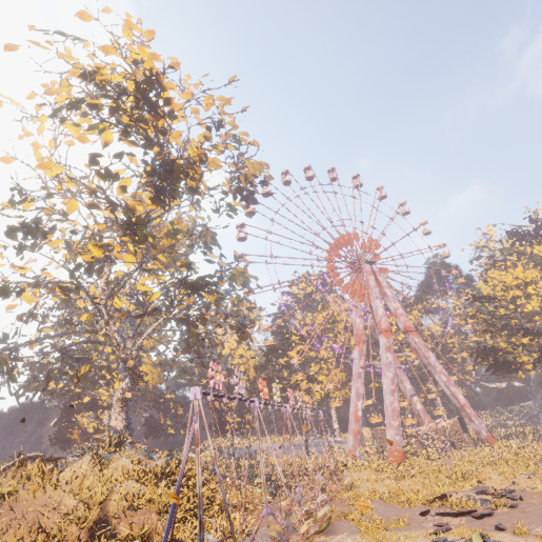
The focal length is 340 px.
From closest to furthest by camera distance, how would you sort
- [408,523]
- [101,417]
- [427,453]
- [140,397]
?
[408,523] < [427,453] < [101,417] < [140,397]

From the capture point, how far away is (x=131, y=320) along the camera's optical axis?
36194mm

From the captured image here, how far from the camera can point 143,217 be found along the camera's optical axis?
81.0 ft

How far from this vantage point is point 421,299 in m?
80.3

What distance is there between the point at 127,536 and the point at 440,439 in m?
39.5

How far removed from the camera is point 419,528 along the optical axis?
16751mm

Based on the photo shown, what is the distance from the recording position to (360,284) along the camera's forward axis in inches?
2124

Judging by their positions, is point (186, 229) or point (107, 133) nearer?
point (107, 133)

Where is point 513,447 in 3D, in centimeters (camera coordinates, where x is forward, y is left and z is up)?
(4021, -2627, -1917)

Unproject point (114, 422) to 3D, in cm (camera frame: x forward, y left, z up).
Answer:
(1563, 739, -703)

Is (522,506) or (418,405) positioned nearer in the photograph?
(522,506)

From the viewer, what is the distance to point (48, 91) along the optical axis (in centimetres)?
1722

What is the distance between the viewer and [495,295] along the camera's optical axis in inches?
1738

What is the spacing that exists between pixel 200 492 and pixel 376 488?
23.5 meters

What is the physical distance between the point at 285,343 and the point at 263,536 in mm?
38164

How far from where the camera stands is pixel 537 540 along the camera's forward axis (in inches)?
540

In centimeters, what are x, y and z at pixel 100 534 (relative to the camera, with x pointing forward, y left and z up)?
(1617, 820, -1248)

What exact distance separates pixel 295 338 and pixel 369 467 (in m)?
23.3

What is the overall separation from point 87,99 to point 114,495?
2112 centimetres

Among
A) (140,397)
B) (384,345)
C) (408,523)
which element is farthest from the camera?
(140,397)

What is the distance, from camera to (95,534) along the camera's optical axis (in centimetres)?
1610

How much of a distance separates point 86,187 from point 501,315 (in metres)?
49.8

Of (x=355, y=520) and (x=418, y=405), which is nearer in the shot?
(x=355, y=520)
